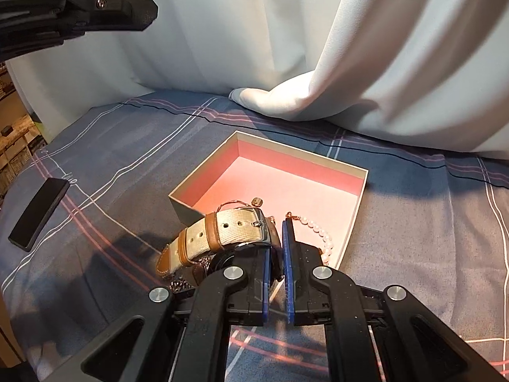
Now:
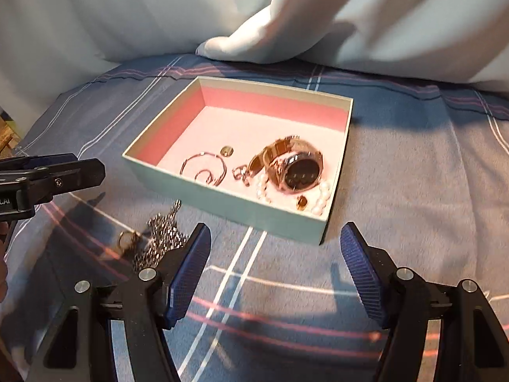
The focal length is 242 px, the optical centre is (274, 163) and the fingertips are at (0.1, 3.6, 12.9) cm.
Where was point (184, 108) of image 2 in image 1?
[222, 157]
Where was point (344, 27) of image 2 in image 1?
[368, 102]
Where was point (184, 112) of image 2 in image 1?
[222, 161]
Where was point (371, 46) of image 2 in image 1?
[390, 122]
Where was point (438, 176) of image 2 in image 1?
[431, 238]
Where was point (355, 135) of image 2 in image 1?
[367, 199]
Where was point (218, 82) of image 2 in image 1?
[254, 139]
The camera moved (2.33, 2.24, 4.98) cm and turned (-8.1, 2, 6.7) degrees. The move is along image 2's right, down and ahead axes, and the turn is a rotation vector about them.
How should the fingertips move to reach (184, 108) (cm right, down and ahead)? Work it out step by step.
In image 1: (222, 157)
Lens distortion: too large to triangulate
Estimated depth ≈ 28.2 cm
Right of the camera ≈ -11.1 cm
Down from the camera ≈ -6.8 cm
Offset = (right, down, depth) - fingertips = (-11.1, -6.8, 28.2) - (0.1, 3.6, 12.9) = (-11.2, -10.4, 15.3) cm
Would the fingertips close on that exact spot? no
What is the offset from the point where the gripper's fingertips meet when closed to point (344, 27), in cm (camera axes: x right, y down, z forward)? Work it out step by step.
In image 1: (368, 102)
Lens distortion: too large to triangulate
Estimated depth ≈ 24.9 cm
Right of the camera ≈ 8.4 cm
Down from the camera ≈ -16.3 cm
Offset = (right, down, depth) - fingertips = (8.4, -16.3, 24.9) - (0.1, 3.6, 12.9) = (8.3, -19.9, 12.0) cm
Would the fingertips close on that exact spot? no
